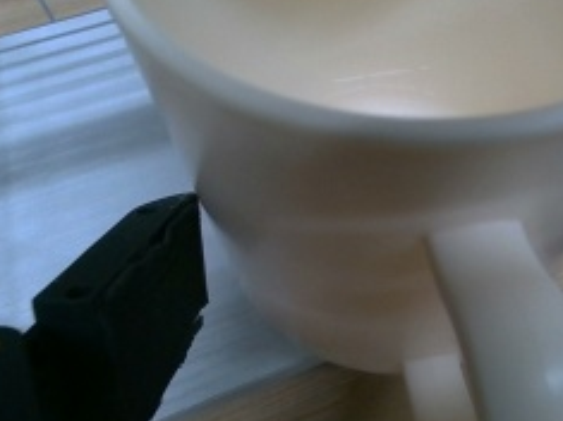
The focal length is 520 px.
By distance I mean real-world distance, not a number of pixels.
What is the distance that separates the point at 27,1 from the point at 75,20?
53 mm

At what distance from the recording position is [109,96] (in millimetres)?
180

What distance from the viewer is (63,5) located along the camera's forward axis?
23.2 cm

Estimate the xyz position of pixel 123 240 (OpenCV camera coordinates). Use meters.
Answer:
(-0.023, 0.004, 0.081)

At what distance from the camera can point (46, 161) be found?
0.557ft

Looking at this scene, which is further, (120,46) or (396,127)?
(120,46)

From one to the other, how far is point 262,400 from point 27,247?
78 millimetres

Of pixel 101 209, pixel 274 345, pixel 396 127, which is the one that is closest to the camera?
pixel 396 127

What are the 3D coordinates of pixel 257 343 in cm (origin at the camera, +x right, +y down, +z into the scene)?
(-0.5, 3.3, 13.3)

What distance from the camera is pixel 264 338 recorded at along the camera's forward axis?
0.438ft

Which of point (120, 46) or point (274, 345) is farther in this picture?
point (120, 46)

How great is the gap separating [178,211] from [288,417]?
0.074m

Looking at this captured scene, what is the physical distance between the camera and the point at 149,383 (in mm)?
78

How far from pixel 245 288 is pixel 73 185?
6.8 centimetres

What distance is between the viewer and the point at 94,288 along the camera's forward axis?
0.069m

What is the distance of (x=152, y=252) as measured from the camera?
0.258 ft

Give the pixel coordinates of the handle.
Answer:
[523, 362]

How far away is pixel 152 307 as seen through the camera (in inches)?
3.07
